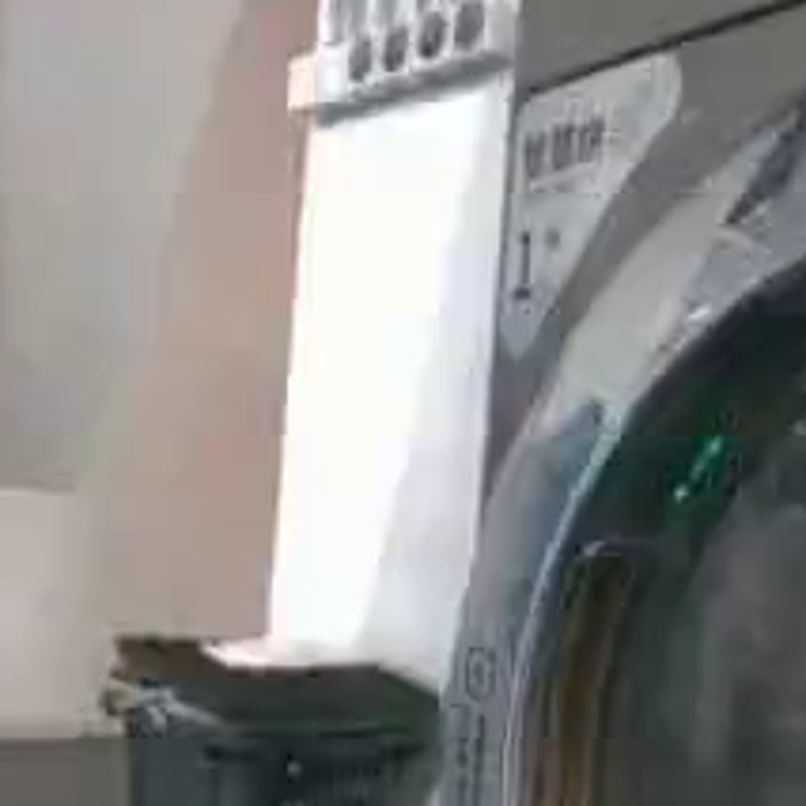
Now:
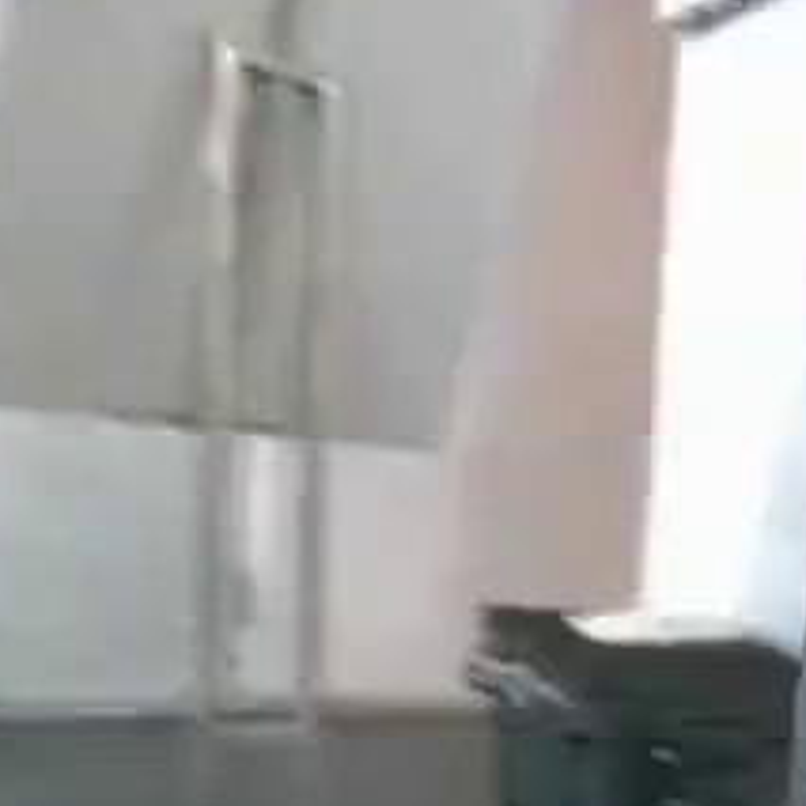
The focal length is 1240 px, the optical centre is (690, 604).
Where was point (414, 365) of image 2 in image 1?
[62, 416]
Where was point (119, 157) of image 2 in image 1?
out of view
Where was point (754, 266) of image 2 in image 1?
[378, 337]
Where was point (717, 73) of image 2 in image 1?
[343, 162]
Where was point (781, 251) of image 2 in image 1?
[401, 327]
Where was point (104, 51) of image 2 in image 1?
out of view
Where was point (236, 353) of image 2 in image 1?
out of view
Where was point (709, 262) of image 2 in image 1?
[336, 329]
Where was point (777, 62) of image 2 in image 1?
[399, 164]
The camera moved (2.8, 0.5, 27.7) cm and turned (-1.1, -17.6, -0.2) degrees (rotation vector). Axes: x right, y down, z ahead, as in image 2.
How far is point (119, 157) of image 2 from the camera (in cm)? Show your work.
Same point in image 1: out of view, so can't triangulate
Depth by eye ≈ 107.7 cm
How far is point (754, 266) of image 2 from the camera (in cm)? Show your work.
Same point in image 1: (378, 337)
Lens distortion: small
With the camera's turn undone = (378, 337) rotated by (1.1, 17.6, 0.2) degrees = (766, 319)
Parallax in y = 319 - 266 = 53 px
Pixels from centre = 319 - 604 = -285 px
Depth = (focal length · move down - pixels from centre · move ahead) / parallax = (1240 · 0.5 - (-285) · 27.7) / 53 = (620 - (-7894.5)) / 53 = 8514.5 / 53 = 160.7 cm
